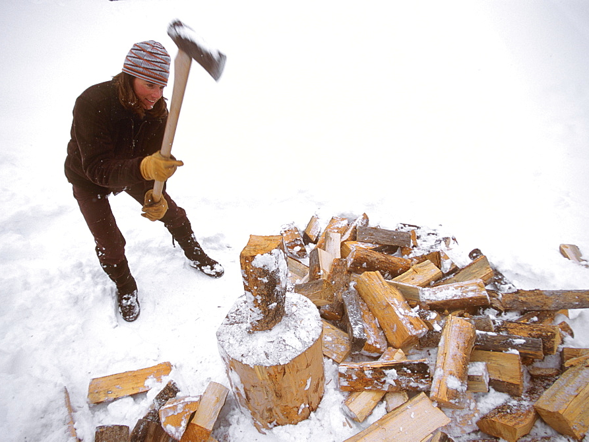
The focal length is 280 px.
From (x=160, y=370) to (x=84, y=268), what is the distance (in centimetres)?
150

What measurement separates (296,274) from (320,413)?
1321 mm

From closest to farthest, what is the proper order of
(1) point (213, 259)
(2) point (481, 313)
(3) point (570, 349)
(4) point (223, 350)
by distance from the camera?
(4) point (223, 350) < (3) point (570, 349) < (2) point (481, 313) < (1) point (213, 259)

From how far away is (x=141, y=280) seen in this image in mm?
2953

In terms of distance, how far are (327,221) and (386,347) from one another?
5.72ft

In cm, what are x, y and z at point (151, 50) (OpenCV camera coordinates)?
(-93, -110, 184)

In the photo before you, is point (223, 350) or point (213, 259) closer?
point (223, 350)

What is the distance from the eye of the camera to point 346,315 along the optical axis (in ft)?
7.22

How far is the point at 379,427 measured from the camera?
161cm

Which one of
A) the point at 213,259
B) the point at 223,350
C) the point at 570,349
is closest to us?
the point at 223,350

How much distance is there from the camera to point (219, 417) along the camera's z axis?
1890 mm

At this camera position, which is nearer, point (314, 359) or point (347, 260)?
point (314, 359)

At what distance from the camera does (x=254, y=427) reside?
1.80 m

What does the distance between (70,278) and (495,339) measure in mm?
3637

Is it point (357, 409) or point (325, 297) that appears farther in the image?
point (325, 297)

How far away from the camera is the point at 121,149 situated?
2216mm

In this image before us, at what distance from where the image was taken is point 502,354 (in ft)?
6.21

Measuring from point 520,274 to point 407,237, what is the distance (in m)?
1.10

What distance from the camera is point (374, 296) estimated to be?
7.24 feet

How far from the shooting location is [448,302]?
7.39 ft

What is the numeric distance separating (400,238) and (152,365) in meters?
2.52

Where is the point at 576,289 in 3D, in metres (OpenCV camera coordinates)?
(2.31, 0.57, 2.34)

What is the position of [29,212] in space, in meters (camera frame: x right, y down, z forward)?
(-3.18, -0.10, 3.38)
